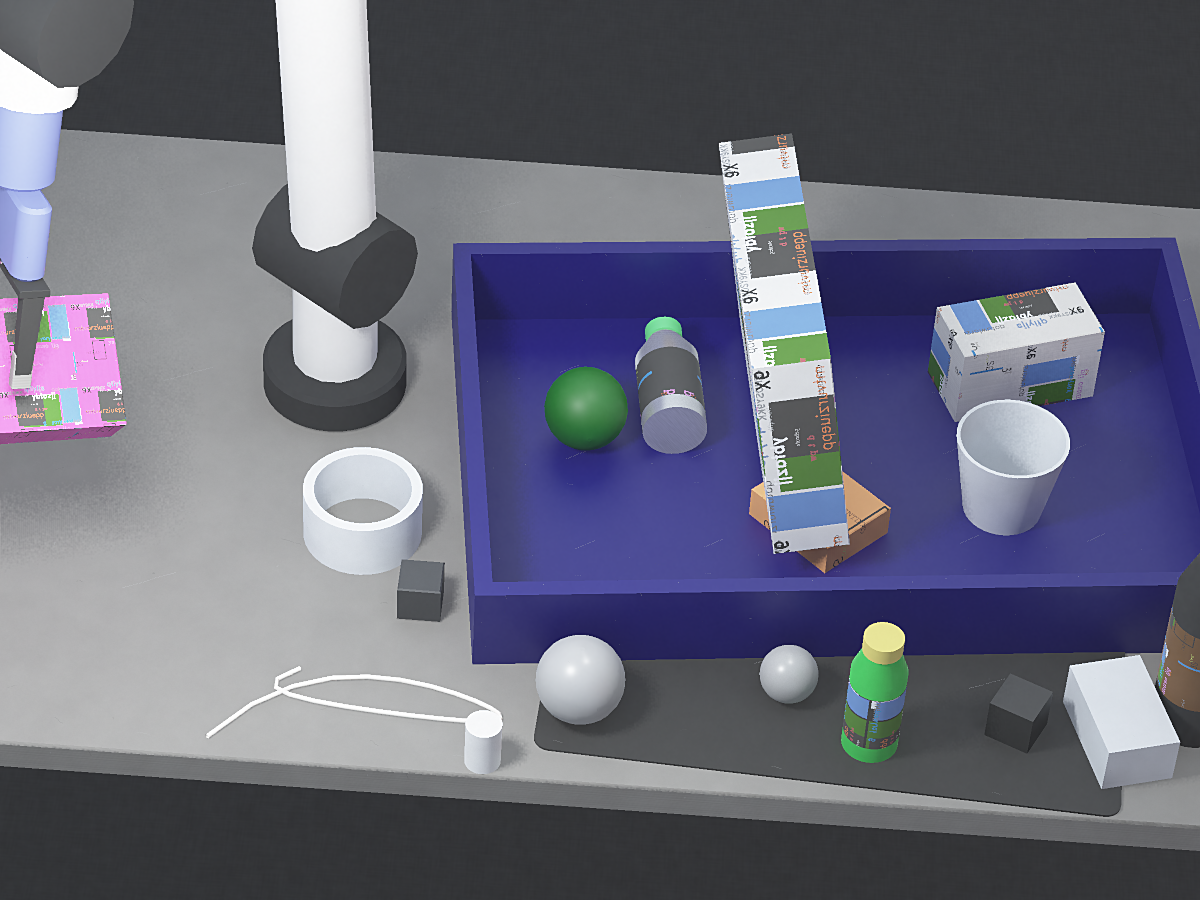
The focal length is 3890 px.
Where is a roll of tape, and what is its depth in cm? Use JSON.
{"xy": [362, 538], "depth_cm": 298.1}
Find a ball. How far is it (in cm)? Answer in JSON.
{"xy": [789, 674], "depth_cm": 289.9}
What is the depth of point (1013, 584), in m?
2.929
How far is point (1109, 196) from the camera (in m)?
4.395
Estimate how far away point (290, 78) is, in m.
2.899
